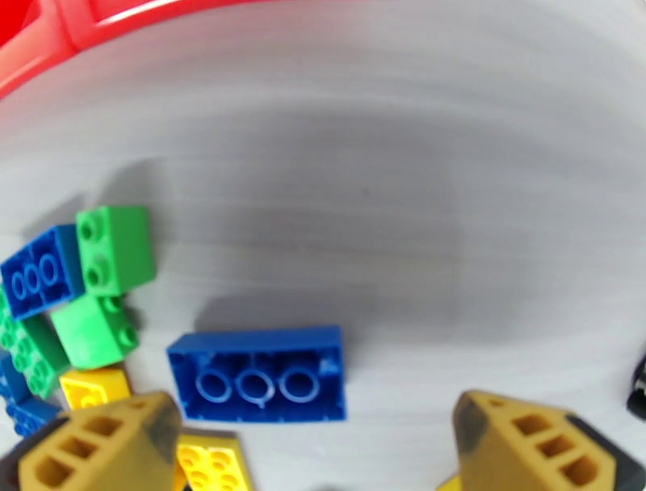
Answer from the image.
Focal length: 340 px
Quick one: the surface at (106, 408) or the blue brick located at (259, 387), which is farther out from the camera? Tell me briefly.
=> the blue brick located at (259, 387)
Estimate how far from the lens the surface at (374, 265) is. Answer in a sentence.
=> Its depth is about 0.124 meters.
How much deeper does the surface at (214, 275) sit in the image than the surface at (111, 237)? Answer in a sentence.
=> My estimate is 0.026 meters.
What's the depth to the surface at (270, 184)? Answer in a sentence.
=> The camera is 0.123 meters from the surface at (270, 184).
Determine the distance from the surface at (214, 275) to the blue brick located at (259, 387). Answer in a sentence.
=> The distance is about 0.046 meters.
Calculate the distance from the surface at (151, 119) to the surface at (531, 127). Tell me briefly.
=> About 0.161 meters.
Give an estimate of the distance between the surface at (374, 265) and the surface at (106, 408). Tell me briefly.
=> Around 0.102 meters.
